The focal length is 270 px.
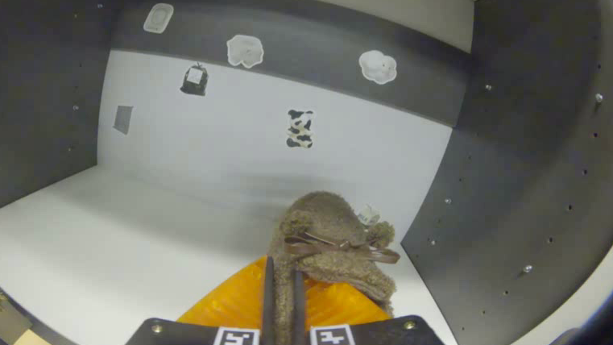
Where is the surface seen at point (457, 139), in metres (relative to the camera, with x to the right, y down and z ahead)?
(0.206, -0.045, 0.307)

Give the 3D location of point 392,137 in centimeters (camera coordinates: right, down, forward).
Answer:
(11.4, -5.0, 32.5)

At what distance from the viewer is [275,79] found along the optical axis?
29.3 centimetres

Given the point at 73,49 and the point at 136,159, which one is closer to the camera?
the point at 73,49

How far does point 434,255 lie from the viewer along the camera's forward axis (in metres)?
0.293

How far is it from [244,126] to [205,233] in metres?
0.161

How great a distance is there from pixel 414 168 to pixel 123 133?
0.420 metres

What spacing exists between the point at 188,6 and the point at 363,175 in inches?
13.78

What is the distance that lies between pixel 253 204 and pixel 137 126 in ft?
0.685

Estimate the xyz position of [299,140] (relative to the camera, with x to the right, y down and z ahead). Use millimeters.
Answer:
(-9, -45, 322)

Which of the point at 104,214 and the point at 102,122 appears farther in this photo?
the point at 102,122

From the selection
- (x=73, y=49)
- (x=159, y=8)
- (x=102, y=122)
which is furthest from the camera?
(x=102, y=122)

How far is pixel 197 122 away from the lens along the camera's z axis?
30.8 centimetres

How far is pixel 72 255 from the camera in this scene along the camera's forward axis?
0.165 m

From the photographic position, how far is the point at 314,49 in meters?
0.282

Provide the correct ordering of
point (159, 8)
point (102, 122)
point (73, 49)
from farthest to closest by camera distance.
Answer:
1. point (102, 122)
2. point (159, 8)
3. point (73, 49)

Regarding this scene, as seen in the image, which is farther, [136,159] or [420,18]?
[136,159]

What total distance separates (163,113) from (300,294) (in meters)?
0.311

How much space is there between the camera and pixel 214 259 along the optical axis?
10.34 inches

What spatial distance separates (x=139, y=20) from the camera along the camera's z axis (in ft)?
0.813

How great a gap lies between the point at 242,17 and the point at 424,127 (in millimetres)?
288

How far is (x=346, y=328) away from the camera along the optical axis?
7.3 cm

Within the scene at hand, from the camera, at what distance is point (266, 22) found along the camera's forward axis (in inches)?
10.49
